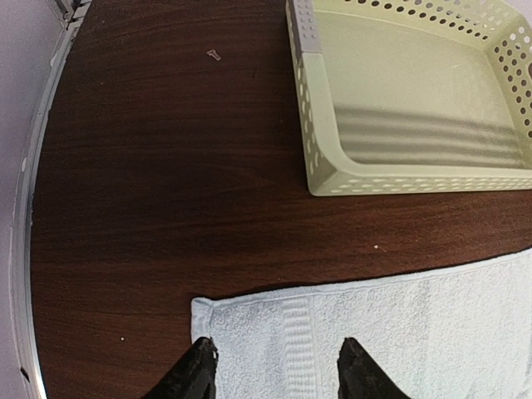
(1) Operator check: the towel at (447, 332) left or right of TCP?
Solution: Easy: right.
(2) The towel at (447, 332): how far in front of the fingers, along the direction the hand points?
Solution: Still 6.6 cm.
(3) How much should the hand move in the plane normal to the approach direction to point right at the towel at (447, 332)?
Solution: Go 14.4 cm right and 8.5 cm down.
